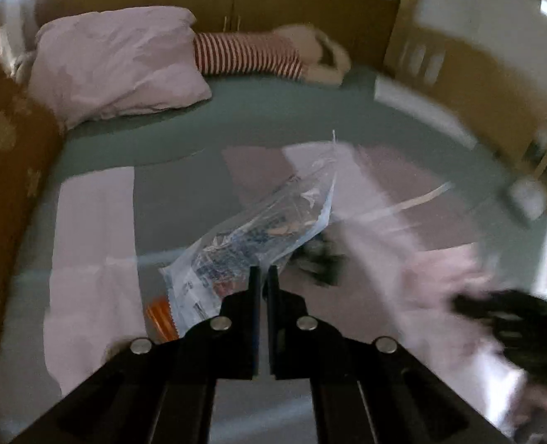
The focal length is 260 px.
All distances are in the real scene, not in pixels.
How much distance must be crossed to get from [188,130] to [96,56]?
1.101 ft

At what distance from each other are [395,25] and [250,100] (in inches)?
53.52

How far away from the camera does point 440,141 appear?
2.309 feet

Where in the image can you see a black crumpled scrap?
(322, 263)

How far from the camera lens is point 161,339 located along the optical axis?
21.5cm

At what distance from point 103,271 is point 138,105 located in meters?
0.401

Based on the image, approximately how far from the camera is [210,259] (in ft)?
0.459

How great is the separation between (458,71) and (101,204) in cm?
161.0

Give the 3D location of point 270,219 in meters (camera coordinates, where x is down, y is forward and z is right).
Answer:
(-0.001, 0.140, -0.002)

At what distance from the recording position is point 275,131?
1.683 ft

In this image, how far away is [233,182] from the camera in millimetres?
381

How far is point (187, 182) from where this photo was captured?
1.205 feet

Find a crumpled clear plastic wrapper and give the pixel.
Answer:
[264,230]

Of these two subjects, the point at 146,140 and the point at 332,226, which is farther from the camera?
the point at 146,140

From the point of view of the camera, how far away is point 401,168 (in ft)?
1.633

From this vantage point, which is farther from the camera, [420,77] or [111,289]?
[420,77]

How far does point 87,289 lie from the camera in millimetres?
225

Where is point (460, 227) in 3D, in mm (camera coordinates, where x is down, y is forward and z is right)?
(15, 411, 374)

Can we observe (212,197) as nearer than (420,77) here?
Yes
